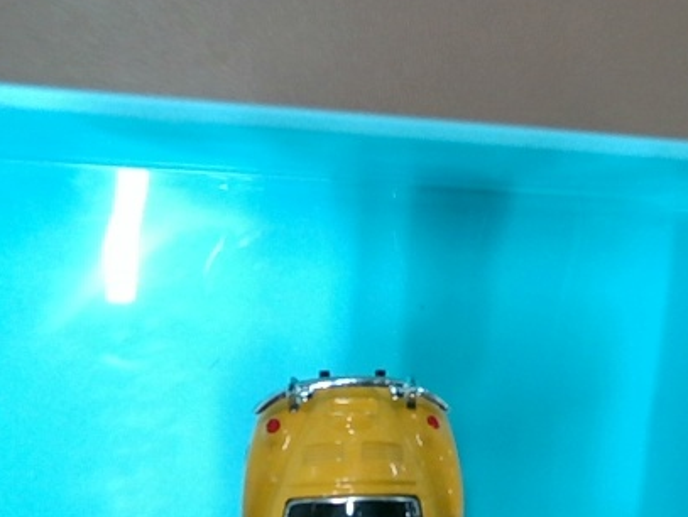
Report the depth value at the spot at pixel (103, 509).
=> Close to 23.7 centimeters.
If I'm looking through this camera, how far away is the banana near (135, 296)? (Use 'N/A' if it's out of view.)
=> N/A
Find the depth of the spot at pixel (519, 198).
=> It's 23.6 centimeters away.
